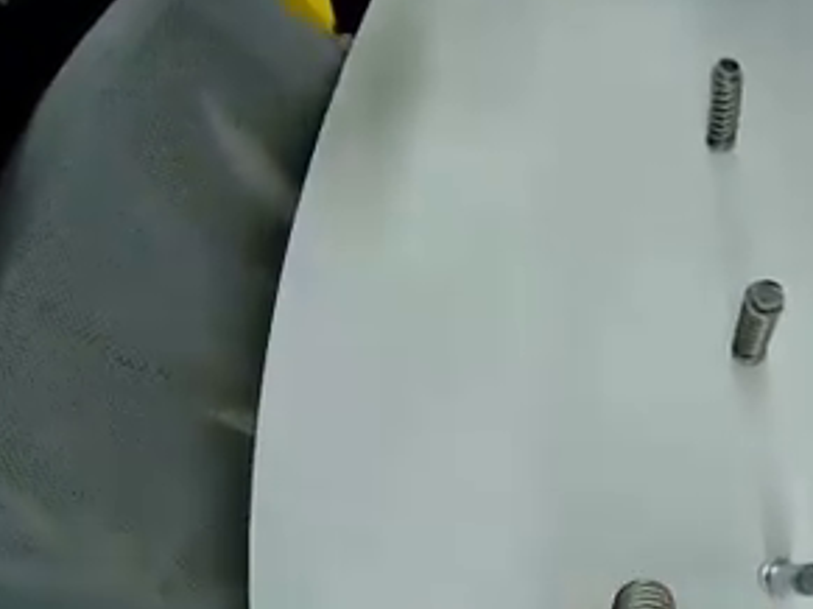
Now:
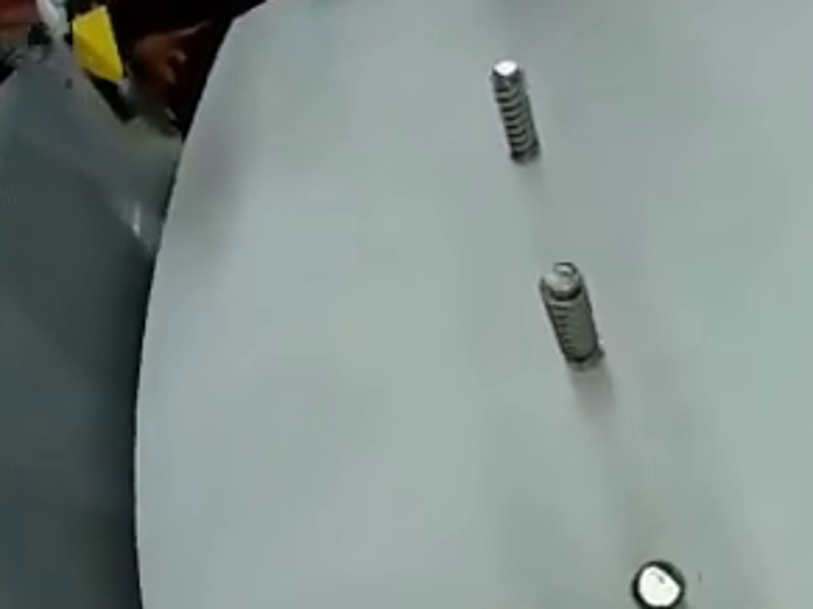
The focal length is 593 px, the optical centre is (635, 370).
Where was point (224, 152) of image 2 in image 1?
[404, 61]
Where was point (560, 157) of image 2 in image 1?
[751, 153]
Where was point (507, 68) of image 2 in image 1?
[729, 64]
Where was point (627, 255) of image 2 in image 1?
[800, 271]
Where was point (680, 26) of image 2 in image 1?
out of view
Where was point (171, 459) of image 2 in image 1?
[313, 356]
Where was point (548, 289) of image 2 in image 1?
[753, 302]
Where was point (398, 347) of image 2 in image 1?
[573, 304]
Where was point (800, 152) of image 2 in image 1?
out of view
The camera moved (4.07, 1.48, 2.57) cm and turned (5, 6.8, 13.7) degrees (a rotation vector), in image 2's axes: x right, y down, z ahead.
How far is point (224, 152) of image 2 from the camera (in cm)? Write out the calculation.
In image 1: (404, 61)
Lens distortion: too large to triangulate
Estimated depth ~ 32.8 cm
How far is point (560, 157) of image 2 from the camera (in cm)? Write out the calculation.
In image 1: (751, 153)
Lens distortion: too large to triangulate
Estimated depth ~ 29.6 cm
